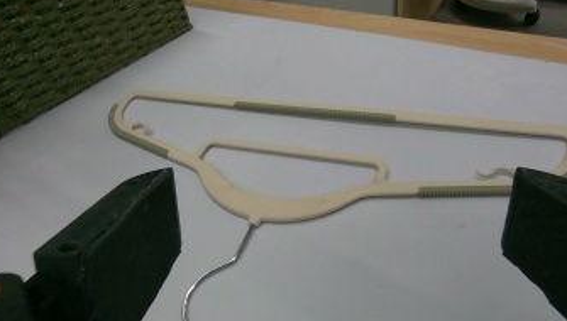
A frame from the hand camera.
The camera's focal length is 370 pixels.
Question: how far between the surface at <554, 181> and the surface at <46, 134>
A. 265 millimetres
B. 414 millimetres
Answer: B

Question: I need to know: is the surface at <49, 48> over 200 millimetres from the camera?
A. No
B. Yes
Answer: B

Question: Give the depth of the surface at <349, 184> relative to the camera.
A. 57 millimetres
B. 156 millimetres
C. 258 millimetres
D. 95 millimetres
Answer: C

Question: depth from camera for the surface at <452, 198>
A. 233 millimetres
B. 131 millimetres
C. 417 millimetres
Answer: A

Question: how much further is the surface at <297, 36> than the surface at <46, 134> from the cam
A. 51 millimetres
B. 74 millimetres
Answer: B

